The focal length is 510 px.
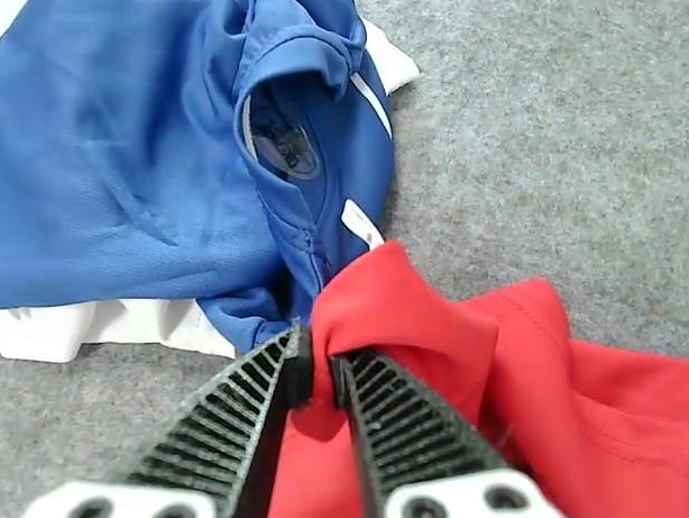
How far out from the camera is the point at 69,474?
20.9 centimetres

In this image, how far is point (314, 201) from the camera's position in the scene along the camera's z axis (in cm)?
20.6

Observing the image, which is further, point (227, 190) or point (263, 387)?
point (227, 190)

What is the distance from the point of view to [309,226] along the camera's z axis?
6.69 inches

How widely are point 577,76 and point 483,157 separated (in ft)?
0.220

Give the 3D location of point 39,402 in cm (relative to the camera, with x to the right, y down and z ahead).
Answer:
(-13.0, 6.1, 21.7)

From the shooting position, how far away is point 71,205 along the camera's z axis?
19.0 centimetres

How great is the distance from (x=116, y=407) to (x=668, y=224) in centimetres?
25.5

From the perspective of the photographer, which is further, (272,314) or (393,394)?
(272,314)

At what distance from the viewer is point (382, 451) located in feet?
0.289

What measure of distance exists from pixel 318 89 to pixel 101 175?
3.74 inches

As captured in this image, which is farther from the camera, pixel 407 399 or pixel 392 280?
pixel 392 280

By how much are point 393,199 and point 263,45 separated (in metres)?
0.089

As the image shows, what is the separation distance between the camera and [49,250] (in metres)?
0.188

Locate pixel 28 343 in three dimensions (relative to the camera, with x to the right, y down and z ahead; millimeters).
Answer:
(-131, 35, 211)

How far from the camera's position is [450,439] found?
89 mm

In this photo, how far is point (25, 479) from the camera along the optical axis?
0.208 meters
